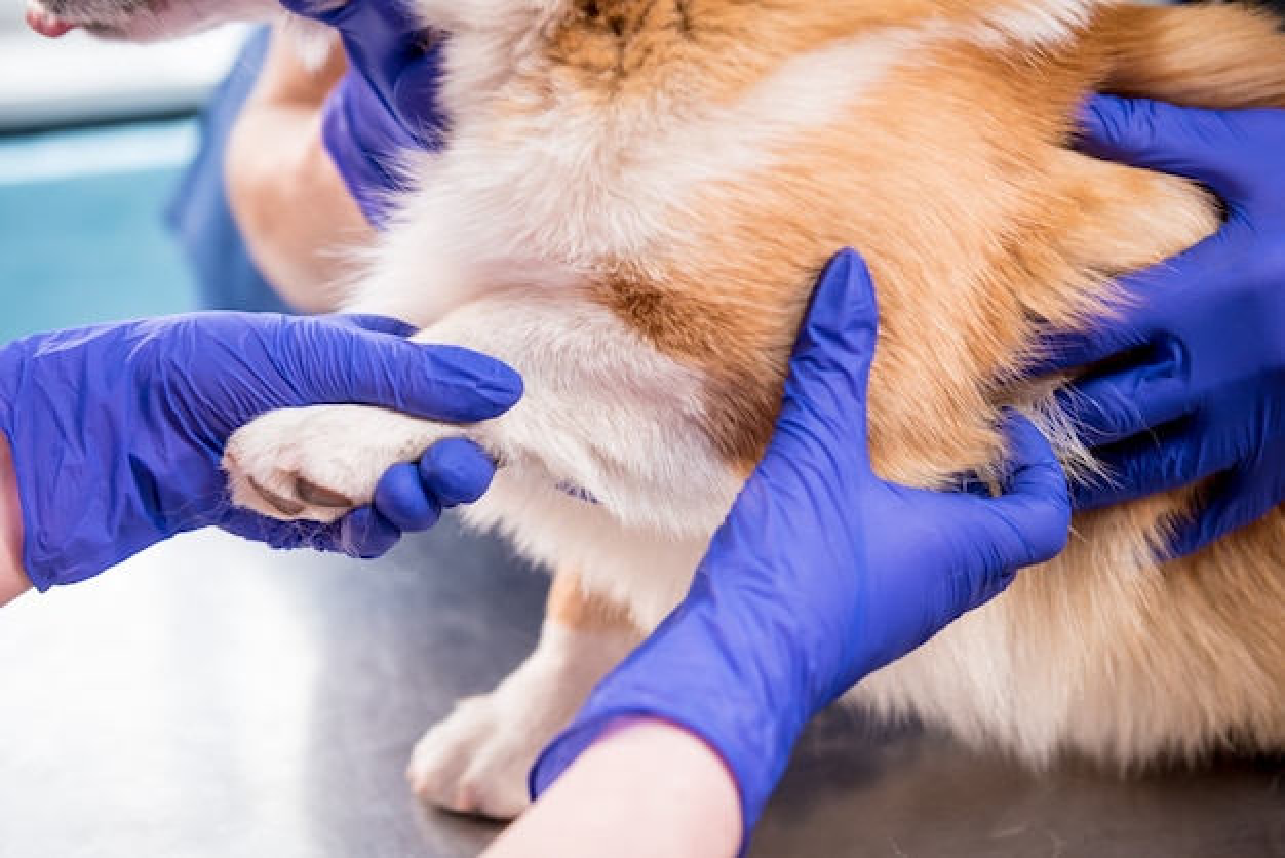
Give the depth of the blue latex glove at x=820, y=567 relative to the camera. Report lengths in m. Leave out the unit.
0.609
